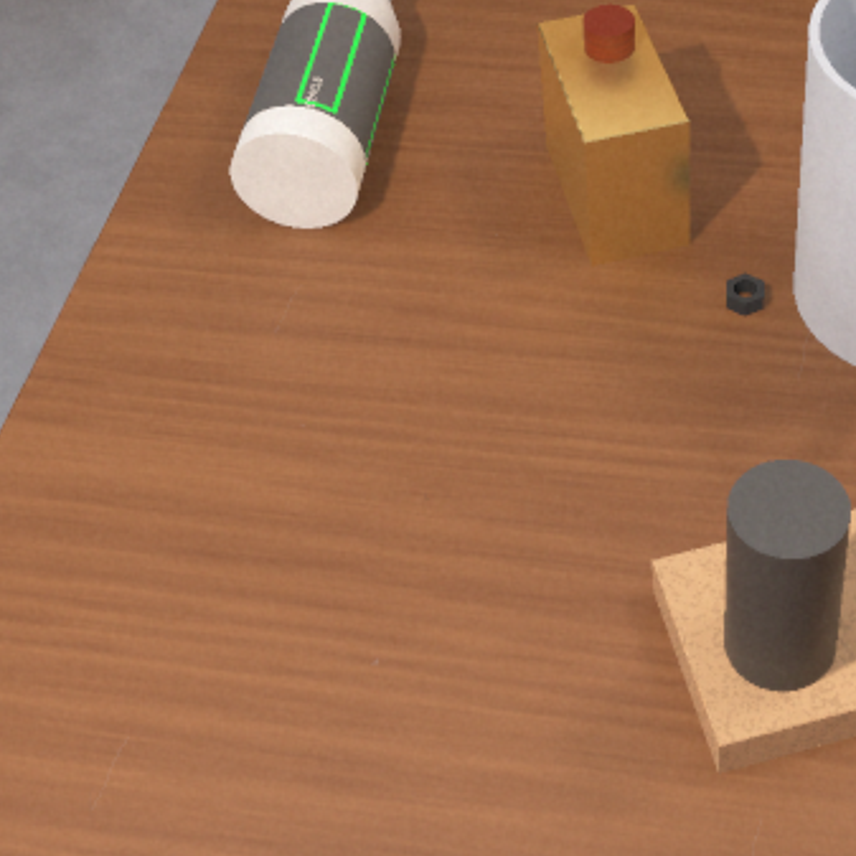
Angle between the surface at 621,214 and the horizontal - 90°
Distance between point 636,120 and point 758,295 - 7.4 centimeters
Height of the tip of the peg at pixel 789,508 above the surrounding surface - 6.3 centimeters
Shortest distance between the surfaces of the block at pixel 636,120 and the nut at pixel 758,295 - 2.7 centimeters
